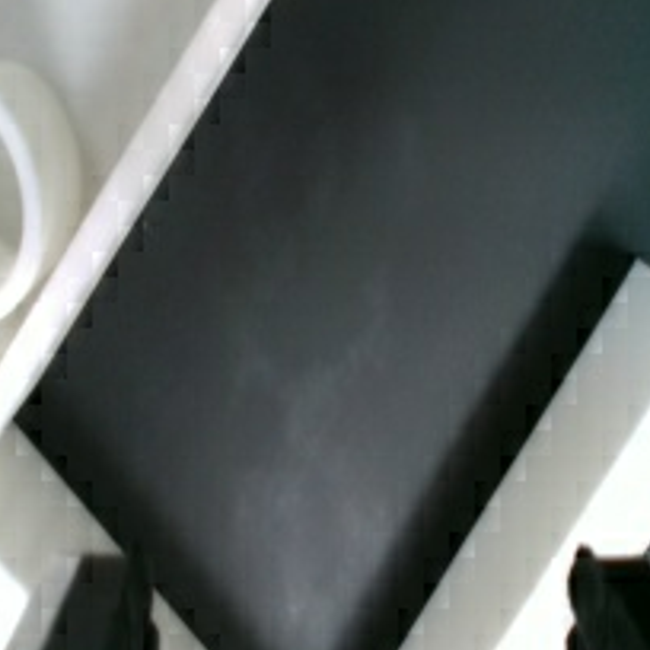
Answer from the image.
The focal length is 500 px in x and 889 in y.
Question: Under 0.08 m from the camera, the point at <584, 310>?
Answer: No

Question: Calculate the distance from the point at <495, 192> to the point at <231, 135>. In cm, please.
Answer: About 8 cm

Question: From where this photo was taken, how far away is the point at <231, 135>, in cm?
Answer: About 14 cm

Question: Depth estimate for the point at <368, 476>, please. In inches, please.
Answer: About 7 in

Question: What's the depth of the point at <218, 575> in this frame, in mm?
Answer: About 168 mm

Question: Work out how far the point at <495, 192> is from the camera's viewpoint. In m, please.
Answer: About 0.15 m

